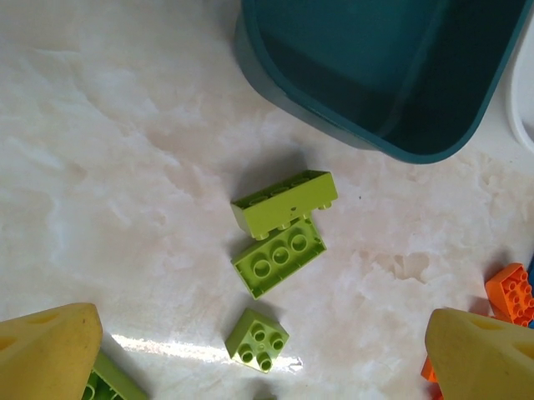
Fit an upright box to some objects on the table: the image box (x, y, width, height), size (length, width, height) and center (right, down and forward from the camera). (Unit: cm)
- green toy brick: [231, 171, 107, 69]; [6.6, 2.3, 3.2]; [0.9, 0.1, 22.1] cm
- green toy brick: [225, 308, 65, 65]; [3.4, 3.4, 2.4]; [-0.8, 9.8, 23.2] cm

